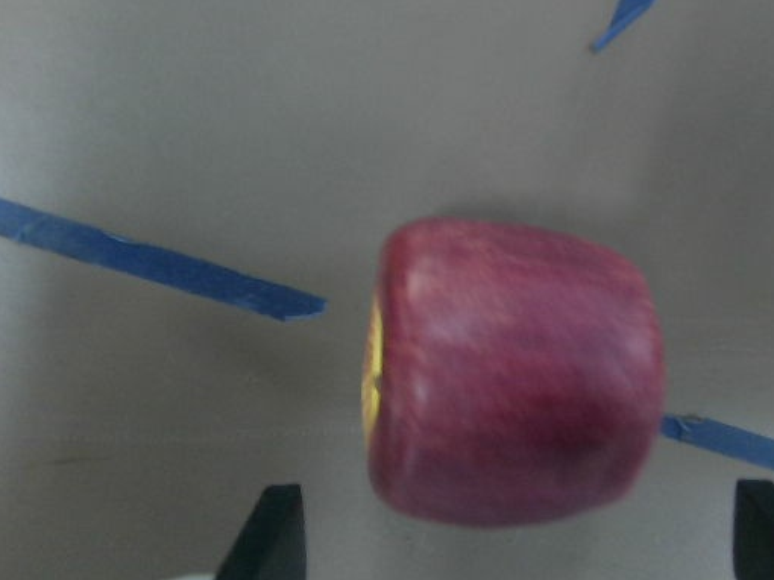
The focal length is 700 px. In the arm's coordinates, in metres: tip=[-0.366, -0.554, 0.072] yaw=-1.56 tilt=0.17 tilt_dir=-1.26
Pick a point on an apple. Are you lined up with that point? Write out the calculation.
Apple: at (513, 384)
Spot straight below the gripper: (508, 487)
Error right in the image ≈ 0.000 m
Error up in the image ≈ 0.026 m
Image right, in the arm's axes = (cos(yaw), sin(yaw)) = (cos(-1.56), sin(-1.56)) = (0.011, -1.000)
Image up, in the arm's axes = (-sin(yaw), cos(yaw)) = (1.000, 0.011)
Move = error right × image right + error up × image up = 0.000 × (0.011, -1.000) + 0.026 × (1.000, 0.011) = (0.026, 0.000) m
Target = tip + move = (-0.366, -0.554) + (0.026, 0.000) = (-0.340, -0.554) m
Length of the move = √(0.026² + 0.000²) = 0.026 m
Lined up (within 0.02 m)? 0.026 ≥ 0.02, so no
